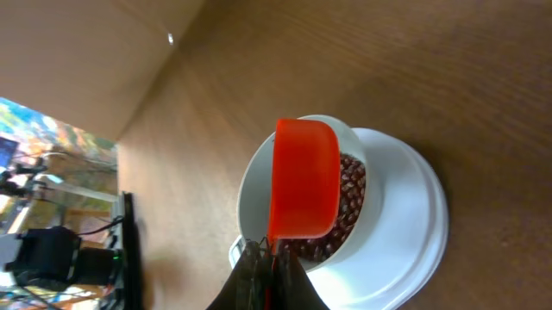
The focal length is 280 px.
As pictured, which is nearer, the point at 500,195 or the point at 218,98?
the point at 500,195

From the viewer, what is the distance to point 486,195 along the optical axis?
0.196 m

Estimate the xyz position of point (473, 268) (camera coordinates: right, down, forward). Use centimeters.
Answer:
(13.4, 7.7, 18.6)

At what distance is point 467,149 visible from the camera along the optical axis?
21.5cm

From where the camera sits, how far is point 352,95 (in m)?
0.314

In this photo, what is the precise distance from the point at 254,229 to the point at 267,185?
0.043 m

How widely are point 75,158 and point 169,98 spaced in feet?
7.306

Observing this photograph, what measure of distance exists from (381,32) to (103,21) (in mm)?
774

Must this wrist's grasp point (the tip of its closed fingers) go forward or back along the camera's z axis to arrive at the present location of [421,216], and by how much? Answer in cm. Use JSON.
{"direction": "forward", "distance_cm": 8.8}

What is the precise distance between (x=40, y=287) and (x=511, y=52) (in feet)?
2.088

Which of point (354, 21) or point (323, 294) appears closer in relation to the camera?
point (323, 294)

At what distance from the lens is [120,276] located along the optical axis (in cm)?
48.1

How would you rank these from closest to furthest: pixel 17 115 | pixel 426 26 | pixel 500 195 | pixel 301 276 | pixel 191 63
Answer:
pixel 301 276, pixel 500 195, pixel 426 26, pixel 191 63, pixel 17 115

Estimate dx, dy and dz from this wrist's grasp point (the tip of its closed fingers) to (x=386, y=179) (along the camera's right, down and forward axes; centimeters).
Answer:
(8.3, -1.7, 10.9)

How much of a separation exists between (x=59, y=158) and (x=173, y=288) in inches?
98.97

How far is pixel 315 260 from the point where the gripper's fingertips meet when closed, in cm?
13.1

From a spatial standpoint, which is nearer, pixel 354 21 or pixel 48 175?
pixel 354 21

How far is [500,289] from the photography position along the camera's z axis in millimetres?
174

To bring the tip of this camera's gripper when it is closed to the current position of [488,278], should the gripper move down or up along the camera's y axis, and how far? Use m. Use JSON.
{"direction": "down", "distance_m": 0.046}

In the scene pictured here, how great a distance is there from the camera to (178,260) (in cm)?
43.1

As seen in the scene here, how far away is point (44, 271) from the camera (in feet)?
1.337

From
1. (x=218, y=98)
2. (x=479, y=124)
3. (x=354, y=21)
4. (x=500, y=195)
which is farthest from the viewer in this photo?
(x=218, y=98)

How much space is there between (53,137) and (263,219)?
109.55 inches

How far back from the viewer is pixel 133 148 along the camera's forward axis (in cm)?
79.0

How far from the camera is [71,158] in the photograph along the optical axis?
2.389 meters

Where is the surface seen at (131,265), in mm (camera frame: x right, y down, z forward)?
(-260, 204, 509)

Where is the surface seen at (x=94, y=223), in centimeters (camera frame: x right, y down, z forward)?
(-140.0, 54.0, 217.1)
